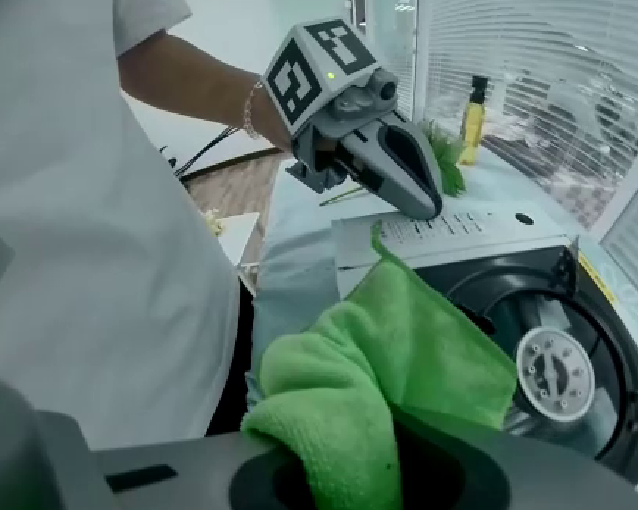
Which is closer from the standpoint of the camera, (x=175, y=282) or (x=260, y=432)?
(x=260, y=432)

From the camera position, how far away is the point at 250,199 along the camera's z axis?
7.808 ft

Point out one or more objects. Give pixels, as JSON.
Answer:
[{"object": "green cloth", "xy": [356, 388]}]

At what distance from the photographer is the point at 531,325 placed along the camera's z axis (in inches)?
4.09

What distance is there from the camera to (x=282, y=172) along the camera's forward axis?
567 millimetres

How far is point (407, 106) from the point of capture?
1.086 metres

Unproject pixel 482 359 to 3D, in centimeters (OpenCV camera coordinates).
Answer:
(8.0, 5.1, 8.3)

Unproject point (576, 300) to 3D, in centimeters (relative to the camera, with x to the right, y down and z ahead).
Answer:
(19.7, 2.6, 9.8)

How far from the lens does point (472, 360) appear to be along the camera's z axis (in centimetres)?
8.4

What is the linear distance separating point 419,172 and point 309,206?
250 millimetres

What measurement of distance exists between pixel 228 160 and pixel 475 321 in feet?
12.449

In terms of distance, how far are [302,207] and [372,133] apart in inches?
9.72

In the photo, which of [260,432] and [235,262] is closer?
[260,432]

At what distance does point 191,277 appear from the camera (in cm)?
21.9

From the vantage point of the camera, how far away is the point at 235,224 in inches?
47.29

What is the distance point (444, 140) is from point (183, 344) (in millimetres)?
492

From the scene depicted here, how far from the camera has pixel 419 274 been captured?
156 mm

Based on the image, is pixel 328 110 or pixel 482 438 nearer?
pixel 482 438
